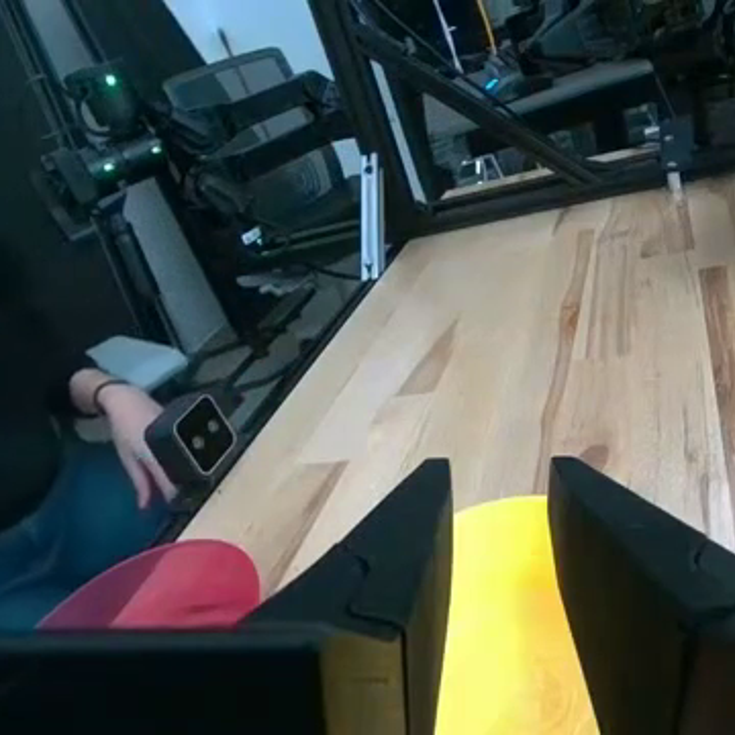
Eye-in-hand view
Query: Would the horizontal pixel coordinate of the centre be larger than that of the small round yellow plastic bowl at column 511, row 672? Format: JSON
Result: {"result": "no"}
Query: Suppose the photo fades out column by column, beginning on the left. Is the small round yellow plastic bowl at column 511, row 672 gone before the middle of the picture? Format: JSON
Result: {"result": "no"}
